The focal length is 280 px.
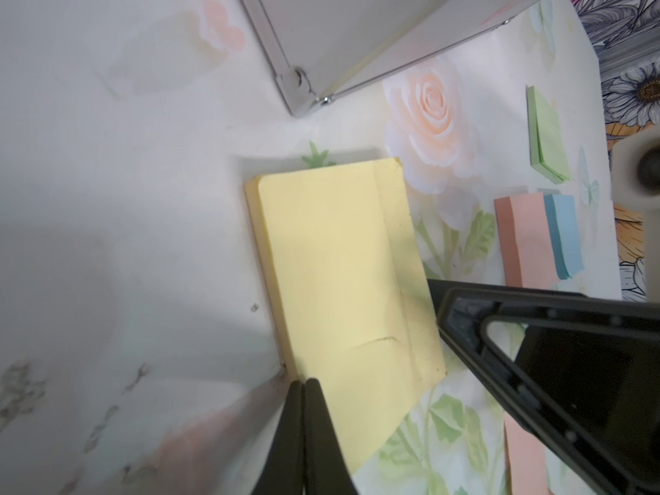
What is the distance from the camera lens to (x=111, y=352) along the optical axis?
6.8cm

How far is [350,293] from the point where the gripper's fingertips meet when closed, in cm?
3.8

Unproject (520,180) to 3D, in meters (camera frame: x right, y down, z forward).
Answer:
(0.170, -0.057, 0.264)

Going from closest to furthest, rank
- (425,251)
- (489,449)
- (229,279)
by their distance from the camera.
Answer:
(229,279)
(425,251)
(489,449)

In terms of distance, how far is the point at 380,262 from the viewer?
0.125 meters

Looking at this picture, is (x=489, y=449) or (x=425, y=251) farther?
(x=489, y=449)

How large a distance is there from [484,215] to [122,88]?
0.221 metres

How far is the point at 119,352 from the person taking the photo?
0.227 ft

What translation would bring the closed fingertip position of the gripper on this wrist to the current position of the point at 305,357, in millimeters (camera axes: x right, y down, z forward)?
(-1, -12, 1)

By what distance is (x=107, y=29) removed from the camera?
0.231ft

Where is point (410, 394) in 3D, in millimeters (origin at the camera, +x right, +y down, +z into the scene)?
(35, 62, 130)

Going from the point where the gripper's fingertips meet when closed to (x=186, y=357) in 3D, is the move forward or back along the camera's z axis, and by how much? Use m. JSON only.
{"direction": "back", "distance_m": 0.017}

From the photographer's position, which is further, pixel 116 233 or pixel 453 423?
pixel 453 423

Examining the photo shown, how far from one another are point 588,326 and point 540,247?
0.170 m

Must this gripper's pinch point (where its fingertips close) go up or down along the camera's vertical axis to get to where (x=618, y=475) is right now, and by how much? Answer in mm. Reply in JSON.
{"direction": "down", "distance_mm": 20}

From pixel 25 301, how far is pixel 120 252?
2.1 centimetres

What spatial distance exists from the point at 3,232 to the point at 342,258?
9.5 cm

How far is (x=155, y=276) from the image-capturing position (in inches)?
2.96

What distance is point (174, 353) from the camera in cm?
7.7

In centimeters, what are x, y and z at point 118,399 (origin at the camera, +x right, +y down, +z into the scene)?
(-5.5, 3.7, 6.8)

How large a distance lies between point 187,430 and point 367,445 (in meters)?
0.068

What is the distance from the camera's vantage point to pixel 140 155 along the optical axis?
74 millimetres

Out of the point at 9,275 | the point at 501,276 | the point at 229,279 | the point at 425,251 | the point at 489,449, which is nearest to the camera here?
the point at 9,275

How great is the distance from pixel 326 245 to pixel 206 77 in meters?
0.067

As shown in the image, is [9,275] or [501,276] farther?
[501,276]

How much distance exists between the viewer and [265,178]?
0.091 metres

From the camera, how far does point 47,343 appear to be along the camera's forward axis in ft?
0.198
